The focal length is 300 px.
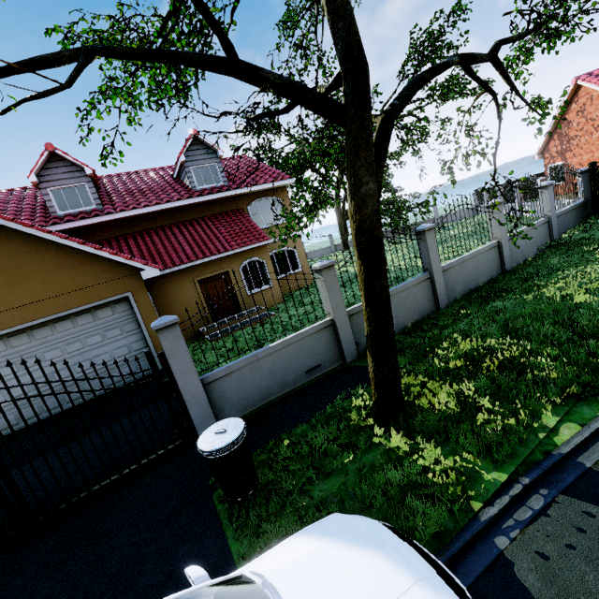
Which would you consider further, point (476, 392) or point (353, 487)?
point (476, 392)

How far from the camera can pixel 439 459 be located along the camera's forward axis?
3941 mm

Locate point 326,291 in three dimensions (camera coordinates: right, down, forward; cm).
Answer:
(63, -19, 709)

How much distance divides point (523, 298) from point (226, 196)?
44.1 ft

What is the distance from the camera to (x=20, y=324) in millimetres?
7762

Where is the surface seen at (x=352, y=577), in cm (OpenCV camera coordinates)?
(39, 203, 219)

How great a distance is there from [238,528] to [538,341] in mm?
6257

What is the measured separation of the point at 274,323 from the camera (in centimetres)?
1202

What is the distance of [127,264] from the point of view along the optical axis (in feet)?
29.0

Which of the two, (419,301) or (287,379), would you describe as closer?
(287,379)

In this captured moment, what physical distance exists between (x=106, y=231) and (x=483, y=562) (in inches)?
631

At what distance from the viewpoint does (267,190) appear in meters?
17.1

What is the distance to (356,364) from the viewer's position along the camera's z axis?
7238 mm

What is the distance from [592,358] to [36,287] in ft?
39.9

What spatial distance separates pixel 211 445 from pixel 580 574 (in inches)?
150

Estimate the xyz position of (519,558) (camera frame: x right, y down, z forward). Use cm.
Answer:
(204, 239, 277)

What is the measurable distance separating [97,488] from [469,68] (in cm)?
1019

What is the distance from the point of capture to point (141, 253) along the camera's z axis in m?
13.2

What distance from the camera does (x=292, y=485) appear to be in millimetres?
4094

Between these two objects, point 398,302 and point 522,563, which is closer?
point 522,563

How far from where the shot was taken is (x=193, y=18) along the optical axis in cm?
648

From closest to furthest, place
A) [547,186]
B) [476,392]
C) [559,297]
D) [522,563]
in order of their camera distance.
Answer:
[522,563]
[476,392]
[559,297]
[547,186]

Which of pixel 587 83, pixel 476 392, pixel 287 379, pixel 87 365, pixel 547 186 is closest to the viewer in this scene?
pixel 476 392
